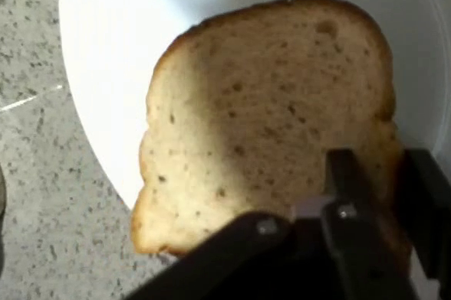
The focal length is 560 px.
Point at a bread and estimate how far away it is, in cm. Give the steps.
Position in the image: (272, 87)
Edges: (139, 150), (392, 84)
Size in pixels = √((392 − 139)² + (150 − 84)²) = 261 px
True size ≈ 8.1 cm
Depth = focal length × true size / size in pixels = 560 × 8.1 / 261 = 17.4 cm
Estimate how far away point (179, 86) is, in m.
0.174
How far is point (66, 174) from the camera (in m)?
0.334
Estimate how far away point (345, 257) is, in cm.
10.2
